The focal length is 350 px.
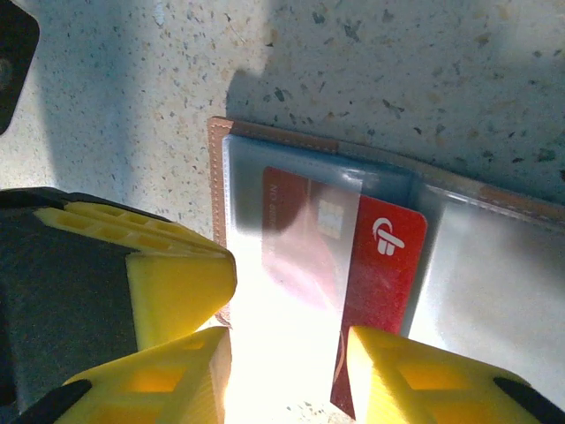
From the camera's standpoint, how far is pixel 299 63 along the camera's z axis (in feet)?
0.35

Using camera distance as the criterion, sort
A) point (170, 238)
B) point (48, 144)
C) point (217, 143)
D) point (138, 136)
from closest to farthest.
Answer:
point (170, 238), point (217, 143), point (138, 136), point (48, 144)

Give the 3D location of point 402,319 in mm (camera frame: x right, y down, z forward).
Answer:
(34, 30, 99)

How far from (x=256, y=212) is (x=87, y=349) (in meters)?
0.07

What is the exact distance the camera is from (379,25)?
3.50 inches

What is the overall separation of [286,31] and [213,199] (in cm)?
8.0

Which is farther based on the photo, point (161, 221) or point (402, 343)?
point (161, 221)

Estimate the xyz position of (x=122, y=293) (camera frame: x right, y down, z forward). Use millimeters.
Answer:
(-44, 21, 93)

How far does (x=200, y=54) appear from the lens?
0.14 meters

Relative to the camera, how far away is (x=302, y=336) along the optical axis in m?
0.13

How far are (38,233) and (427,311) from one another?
10.4 centimetres

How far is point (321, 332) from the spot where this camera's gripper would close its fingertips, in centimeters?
3.4

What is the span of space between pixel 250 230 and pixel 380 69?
7.1 centimetres

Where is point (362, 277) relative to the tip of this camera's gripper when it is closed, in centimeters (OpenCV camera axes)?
(2.2, -1.6, 1.0)

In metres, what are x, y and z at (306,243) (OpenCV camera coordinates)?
(0.007, 0.009, 0.113)

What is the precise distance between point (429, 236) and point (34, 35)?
0.474 ft

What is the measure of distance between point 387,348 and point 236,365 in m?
0.15

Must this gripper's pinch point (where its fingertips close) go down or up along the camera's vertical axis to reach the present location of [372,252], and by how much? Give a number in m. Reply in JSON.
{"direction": "up", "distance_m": 0.024}

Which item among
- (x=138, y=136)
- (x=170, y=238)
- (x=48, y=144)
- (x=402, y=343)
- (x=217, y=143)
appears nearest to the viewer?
(x=402, y=343)

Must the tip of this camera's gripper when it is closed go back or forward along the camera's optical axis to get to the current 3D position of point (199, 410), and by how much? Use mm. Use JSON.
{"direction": "back", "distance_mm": 29}

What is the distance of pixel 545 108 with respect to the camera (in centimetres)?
7.3

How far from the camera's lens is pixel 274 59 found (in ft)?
0.37

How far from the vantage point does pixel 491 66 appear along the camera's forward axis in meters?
0.08

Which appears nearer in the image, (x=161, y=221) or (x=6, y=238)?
(x=6, y=238)

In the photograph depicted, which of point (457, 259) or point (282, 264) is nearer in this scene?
point (457, 259)

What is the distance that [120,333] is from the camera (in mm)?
95

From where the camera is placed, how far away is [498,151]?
81mm
